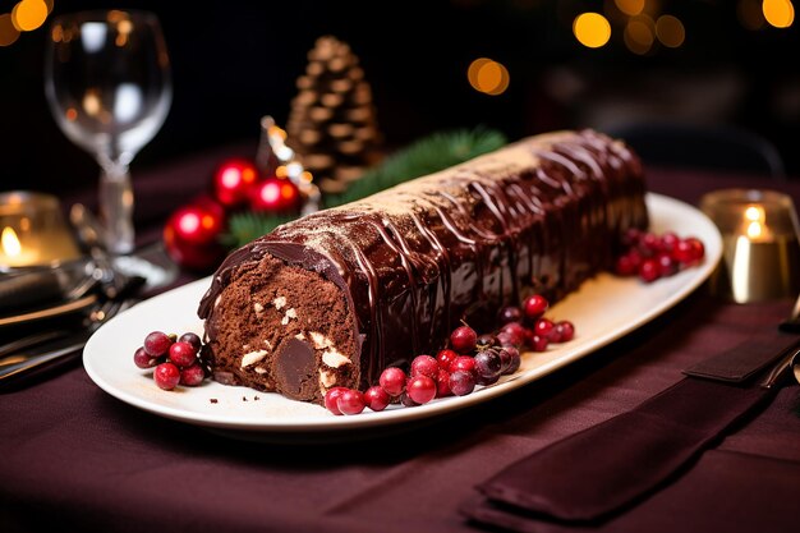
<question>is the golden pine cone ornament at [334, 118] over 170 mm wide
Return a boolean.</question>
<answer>false</answer>
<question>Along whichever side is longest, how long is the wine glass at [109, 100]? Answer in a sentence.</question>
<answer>Tip to tip, the wine glass at [109, 100] measures about 169 mm.</answer>
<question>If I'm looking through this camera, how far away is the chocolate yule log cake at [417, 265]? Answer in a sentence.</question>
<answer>Looking through the camera, the chocolate yule log cake at [417, 265] is about 869 mm away.</answer>
